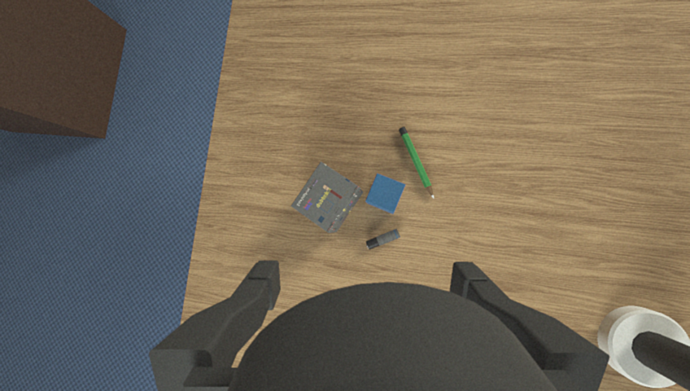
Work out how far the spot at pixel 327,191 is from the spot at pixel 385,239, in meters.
0.111
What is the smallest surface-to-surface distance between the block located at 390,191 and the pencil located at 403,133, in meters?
0.028
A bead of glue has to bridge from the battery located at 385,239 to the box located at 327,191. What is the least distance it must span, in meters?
0.045
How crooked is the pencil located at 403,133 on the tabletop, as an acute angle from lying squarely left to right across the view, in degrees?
68
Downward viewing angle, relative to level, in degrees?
79
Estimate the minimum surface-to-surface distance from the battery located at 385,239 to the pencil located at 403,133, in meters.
0.070
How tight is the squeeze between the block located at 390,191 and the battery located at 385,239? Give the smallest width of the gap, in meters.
0.022
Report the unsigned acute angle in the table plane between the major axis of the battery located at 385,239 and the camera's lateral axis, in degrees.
22
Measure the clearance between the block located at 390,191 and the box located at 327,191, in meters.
0.012
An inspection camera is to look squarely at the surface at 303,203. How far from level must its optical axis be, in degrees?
90
